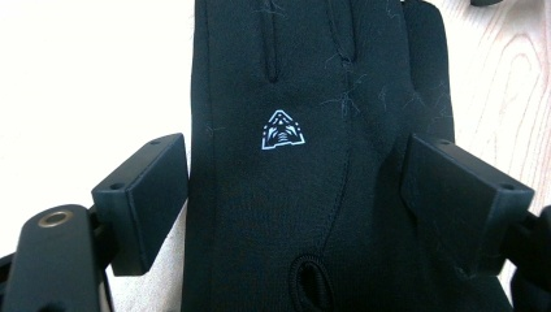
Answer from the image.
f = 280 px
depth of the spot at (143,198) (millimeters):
66
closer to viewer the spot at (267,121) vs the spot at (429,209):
spot at (429,209)
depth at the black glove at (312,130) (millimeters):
104
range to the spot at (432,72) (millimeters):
123
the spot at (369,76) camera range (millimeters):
118
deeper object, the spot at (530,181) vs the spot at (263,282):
spot at (530,181)
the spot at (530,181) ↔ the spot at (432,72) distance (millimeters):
63
